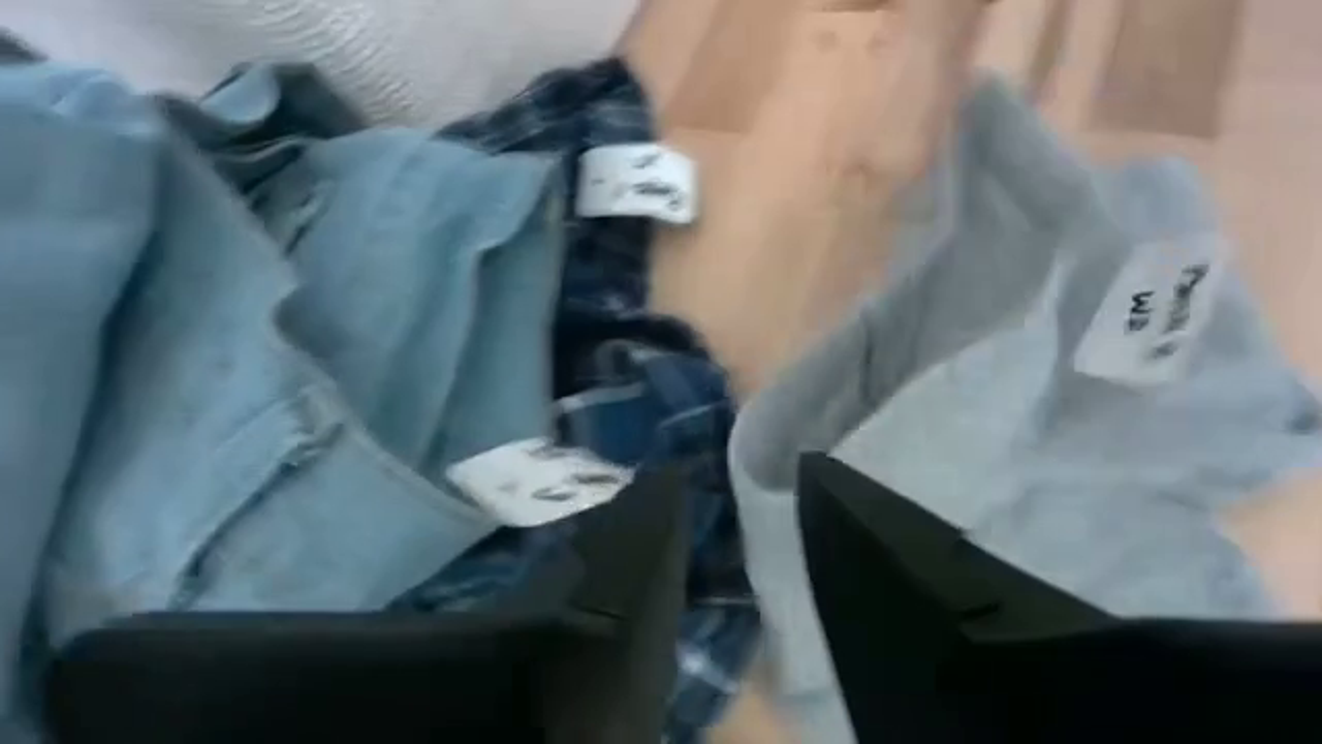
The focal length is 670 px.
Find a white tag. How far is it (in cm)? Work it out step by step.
Pixel: (635, 176)
Edge pixels: (580, 177), (696, 185)
Apparent size = sqrt((696 - 580)^2 + (185 - 177)^2) = 116 px
Actual size: about 5.0 cm
Distance from the camera = focal length * actual size / apparent size = 670 * 5.0 / 116 = 28.9 cm
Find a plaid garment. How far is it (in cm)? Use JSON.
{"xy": [645, 406], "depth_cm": 21.6}
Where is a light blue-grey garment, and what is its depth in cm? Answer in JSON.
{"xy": [1081, 468], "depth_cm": 20.3}
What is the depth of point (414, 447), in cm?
16.9
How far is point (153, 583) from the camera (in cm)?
14.9
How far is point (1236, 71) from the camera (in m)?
0.255
